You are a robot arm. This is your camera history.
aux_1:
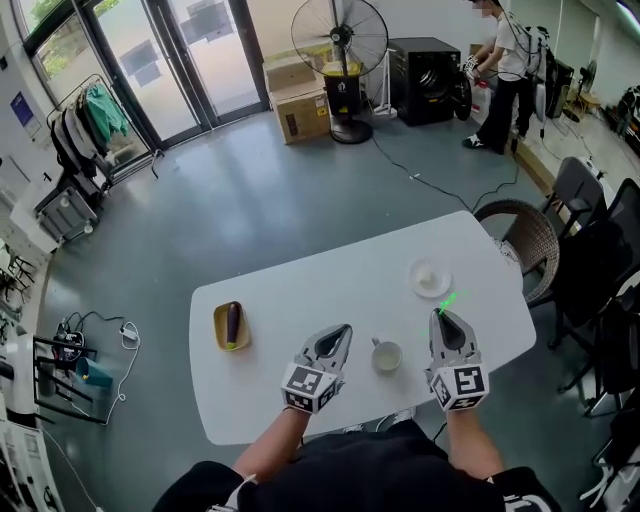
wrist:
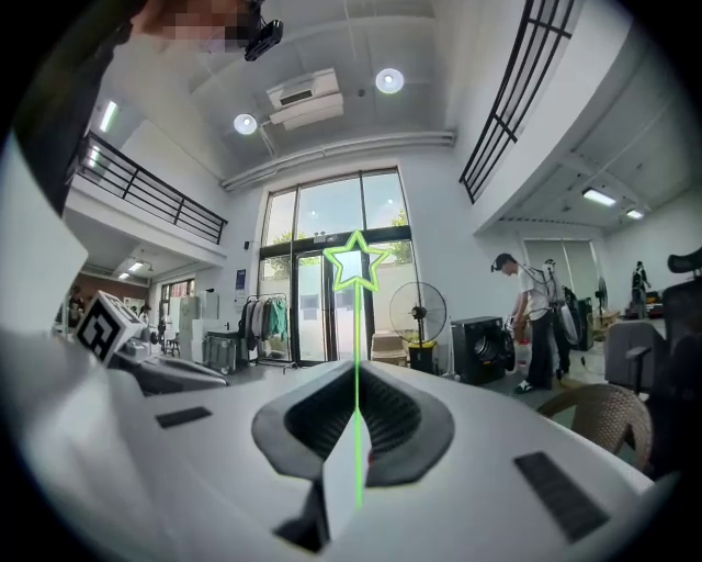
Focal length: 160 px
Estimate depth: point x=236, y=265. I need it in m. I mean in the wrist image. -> 3.51 metres
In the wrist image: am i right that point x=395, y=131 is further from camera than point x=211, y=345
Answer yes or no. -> yes
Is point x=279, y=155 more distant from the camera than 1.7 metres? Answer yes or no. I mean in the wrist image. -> yes
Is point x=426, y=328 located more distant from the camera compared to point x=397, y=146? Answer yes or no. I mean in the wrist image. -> no
